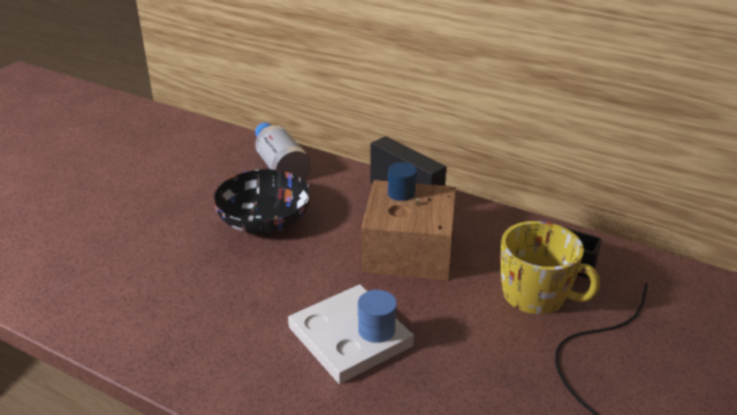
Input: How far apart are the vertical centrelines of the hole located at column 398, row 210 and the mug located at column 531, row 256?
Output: 18.2 centimeters.
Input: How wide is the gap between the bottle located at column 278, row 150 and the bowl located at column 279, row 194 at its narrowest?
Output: 1.2 centimeters.
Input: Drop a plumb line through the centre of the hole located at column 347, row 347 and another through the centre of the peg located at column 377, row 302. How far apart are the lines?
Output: 4.2 centimeters.
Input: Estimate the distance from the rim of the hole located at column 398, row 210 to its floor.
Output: 0.6 centimeters.
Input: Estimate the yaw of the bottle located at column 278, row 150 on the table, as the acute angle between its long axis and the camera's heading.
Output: 26 deg.
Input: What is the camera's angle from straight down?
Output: 56 deg.
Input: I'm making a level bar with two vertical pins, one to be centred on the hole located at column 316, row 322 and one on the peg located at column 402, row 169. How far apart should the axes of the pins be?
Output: 21.3 centimeters.
